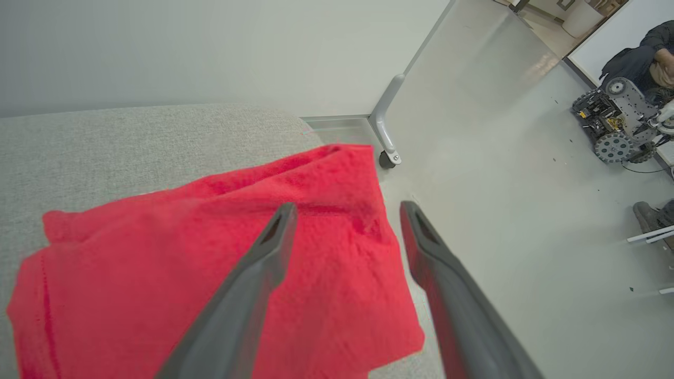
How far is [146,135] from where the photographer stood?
9.92 inches

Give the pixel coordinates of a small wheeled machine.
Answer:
[611,121]

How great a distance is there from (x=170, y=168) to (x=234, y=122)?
98 mm

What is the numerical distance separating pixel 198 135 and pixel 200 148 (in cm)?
2.0

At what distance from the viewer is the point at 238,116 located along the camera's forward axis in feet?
1.05

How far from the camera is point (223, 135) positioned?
0.953 ft

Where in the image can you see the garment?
(184, 253)

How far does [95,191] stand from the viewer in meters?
0.20

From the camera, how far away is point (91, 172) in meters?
0.21

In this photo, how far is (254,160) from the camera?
0.28 meters

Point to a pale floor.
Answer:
[501,158]

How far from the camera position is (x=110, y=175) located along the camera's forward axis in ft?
0.71

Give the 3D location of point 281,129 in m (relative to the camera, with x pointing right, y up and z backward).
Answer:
(-0.072, 0.078, -0.337)

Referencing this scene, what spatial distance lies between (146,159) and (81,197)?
5.8 centimetres

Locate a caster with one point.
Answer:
(387, 161)

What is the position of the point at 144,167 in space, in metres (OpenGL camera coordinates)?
(-0.175, 0.020, -0.231)

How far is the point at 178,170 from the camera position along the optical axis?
24.1cm
